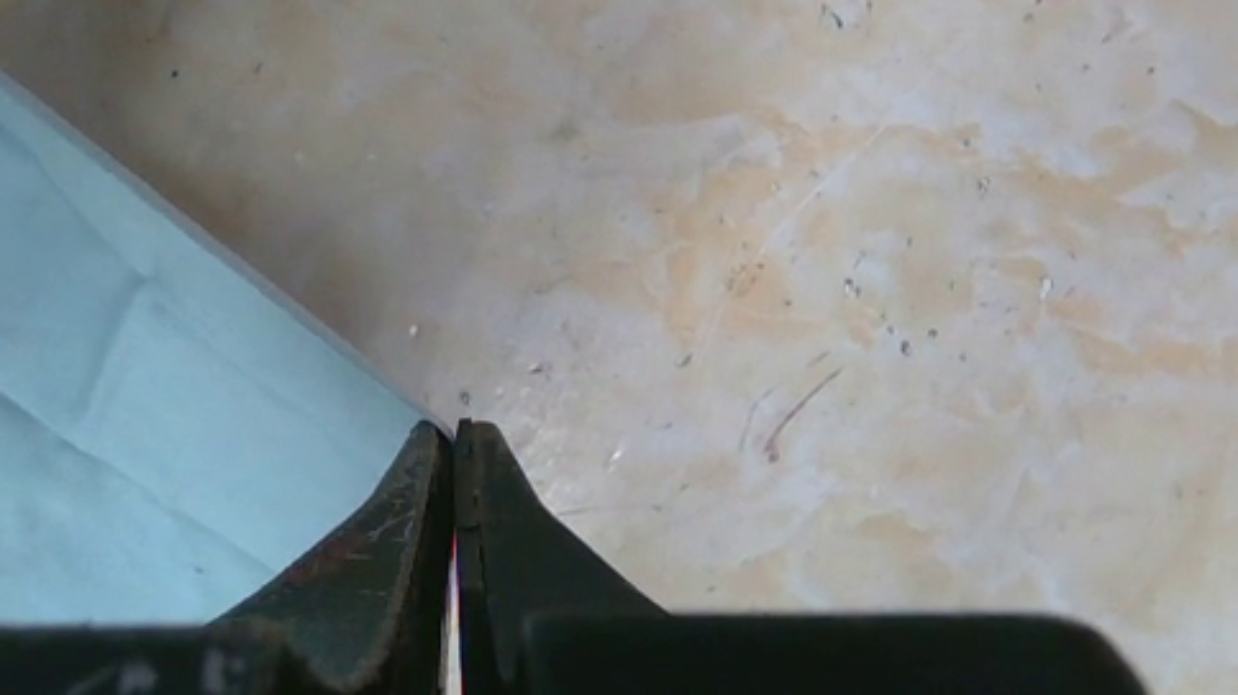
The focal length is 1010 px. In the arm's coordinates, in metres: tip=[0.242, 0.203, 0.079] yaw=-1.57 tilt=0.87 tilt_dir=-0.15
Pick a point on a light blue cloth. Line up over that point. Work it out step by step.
Light blue cloth: at (1, 391)
Going straight down, the gripper lands at: (412, 392)
Gap right in the image ~ -0.083 m
Gap up in the image ~ 0.001 m
Image right, in the arm's axes = (cos(yaw), sin(yaw)) = (cos(-1.57), sin(-1.57)) = (0.001, -1.000)
Image up, in the arm's axes = (-sin(yaw), cos(yaw)) = (1.000, 0.001)
Move = gap right * image right + gap up * image up = -0.083 * (0.001, -1.000) + 0.001 * (1.000, 0.001) = (0.001, 0.083) m
Target = tip + move = (0.242, 0.203) + (0.001, 0.083) = (0.243, 0.286) m
Distance to move = sqrt(0.001**2 + 0.083**2) = 0.083 m
Lined up before the move (within 0.02 m)? 0.083 >= 0.02, so no
